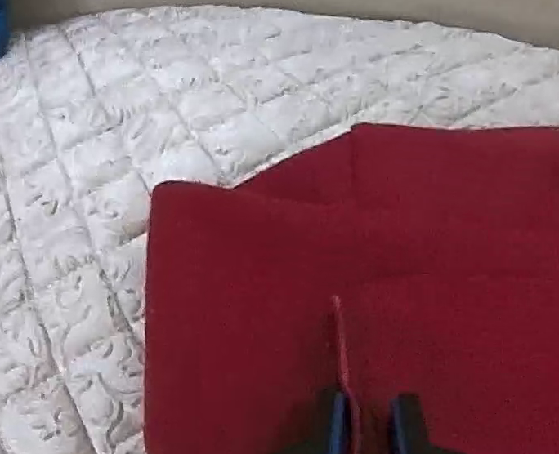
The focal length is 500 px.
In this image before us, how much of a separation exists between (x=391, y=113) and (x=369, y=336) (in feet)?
0.47

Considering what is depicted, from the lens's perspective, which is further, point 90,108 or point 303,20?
point 303,20

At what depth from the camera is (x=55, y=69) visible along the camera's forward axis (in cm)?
29.1

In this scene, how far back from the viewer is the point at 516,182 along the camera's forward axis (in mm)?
176

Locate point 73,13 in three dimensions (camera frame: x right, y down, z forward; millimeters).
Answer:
(-190, -193, 396)

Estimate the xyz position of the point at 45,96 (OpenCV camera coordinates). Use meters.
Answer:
(-0.141, -0.079, 0.270)

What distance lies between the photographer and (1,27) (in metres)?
0.32

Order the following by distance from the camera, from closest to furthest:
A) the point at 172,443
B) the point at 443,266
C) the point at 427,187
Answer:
the point at 172,443, the point at 443,266, the point at 427,187

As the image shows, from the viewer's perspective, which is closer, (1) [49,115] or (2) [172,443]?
(2) [172,443]

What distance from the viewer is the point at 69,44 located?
12.56 inches

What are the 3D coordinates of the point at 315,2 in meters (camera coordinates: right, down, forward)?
(0.021, -0.163, 0.336)

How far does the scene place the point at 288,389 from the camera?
118 millimetres

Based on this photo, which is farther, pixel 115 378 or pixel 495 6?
pixel 495 6

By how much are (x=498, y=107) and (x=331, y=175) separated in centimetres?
11.8

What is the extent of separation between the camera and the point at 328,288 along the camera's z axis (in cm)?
13.8

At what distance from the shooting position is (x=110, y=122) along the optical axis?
245 mm

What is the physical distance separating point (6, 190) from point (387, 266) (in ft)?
0.61

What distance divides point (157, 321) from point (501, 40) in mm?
279

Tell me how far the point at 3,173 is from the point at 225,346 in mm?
172

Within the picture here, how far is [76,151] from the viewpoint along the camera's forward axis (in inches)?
9.15

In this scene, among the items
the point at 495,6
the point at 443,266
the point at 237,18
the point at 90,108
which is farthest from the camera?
the point at 237,18

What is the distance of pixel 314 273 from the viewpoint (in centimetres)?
14.3

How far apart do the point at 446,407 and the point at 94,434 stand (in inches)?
4.32
